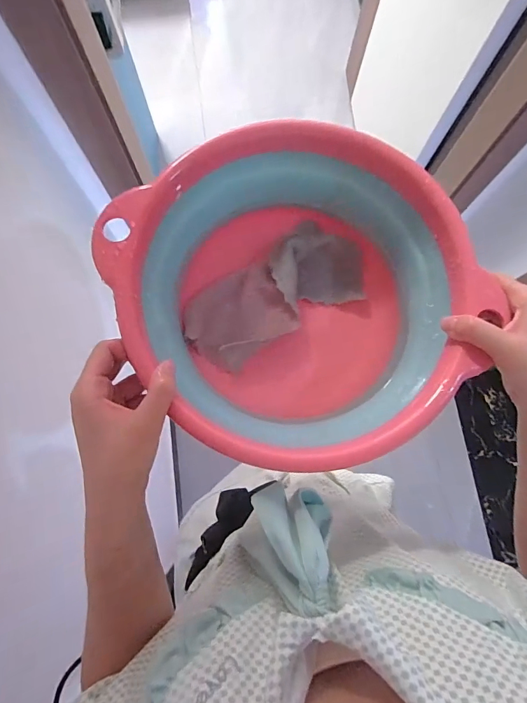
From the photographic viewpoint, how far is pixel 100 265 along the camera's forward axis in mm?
279

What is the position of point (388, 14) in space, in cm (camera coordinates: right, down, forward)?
(42.2, -113.8, 129.8)

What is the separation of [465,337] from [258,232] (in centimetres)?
21.1

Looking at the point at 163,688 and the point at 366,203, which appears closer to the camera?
the point at 163,688

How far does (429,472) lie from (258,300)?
0.38 meters

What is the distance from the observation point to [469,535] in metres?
0.50

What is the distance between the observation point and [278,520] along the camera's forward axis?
256 millimetres

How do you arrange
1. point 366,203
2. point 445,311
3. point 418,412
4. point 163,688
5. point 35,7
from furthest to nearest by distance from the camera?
point 35,7, point 366,203, point 445,311, point 418,412, point 163,688

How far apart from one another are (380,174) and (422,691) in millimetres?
337

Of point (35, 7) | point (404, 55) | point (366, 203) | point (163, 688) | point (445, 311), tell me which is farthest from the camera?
point (404, 55)

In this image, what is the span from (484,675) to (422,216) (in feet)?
0.99

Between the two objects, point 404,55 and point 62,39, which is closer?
point 62,39

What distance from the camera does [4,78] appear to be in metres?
0.55

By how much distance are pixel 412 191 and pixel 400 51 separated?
1.39m

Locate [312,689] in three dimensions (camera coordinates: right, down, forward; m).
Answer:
(0.026, 0.177, 0.202)

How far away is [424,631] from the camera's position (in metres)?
0.21

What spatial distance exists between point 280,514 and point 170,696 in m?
0.11

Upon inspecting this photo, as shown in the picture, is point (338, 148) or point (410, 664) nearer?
point (410, 664)

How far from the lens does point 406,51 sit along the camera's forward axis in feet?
4.24

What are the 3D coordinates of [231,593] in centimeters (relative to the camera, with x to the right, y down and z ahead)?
(-2.1, 16.0, 25.4)

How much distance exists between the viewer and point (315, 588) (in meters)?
0.23

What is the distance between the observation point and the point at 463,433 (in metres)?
0.51

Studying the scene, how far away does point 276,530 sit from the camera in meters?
0.25
